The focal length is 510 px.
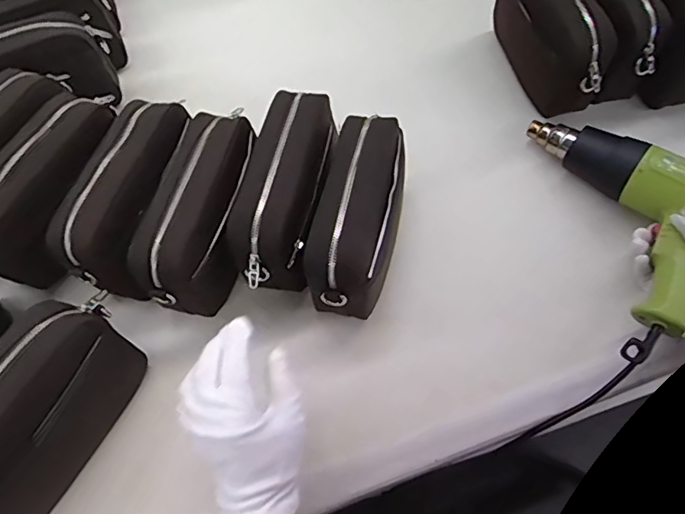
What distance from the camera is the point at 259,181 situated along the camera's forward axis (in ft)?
1.568

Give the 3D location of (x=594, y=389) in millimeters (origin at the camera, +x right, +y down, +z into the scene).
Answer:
(236, 124, 462)

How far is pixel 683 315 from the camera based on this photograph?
450mm

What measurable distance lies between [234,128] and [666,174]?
44.6cm

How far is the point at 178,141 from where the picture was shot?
0.529 metres

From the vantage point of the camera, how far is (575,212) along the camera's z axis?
585 millimetres

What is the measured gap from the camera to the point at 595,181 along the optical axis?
56.8cm

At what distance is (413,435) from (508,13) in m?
0.520

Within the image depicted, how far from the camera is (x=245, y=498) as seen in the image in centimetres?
38.8

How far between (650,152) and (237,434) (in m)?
0.487

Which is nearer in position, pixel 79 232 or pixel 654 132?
pixel 79 232

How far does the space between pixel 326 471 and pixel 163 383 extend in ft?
0.622

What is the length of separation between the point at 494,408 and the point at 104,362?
360 millimetres

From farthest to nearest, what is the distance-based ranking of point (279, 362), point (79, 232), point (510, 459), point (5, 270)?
1. point (510, 459)
2. point (5, 270)
3. point (79, 232)
4. point (279, 362)

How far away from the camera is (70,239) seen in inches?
18.61

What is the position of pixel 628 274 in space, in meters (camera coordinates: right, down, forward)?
(0.312, 0.019, 0.536)

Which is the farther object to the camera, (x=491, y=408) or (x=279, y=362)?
(x=491, y=408)

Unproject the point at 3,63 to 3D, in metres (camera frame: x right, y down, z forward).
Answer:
(-0.372, -0.214, 0.590)

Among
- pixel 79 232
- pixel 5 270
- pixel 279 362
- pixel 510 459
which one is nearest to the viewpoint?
pixel 279 362

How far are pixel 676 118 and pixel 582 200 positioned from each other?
0.175m

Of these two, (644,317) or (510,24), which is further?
(510,24)

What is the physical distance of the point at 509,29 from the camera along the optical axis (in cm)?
63.2

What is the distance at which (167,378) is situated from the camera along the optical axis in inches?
20.82
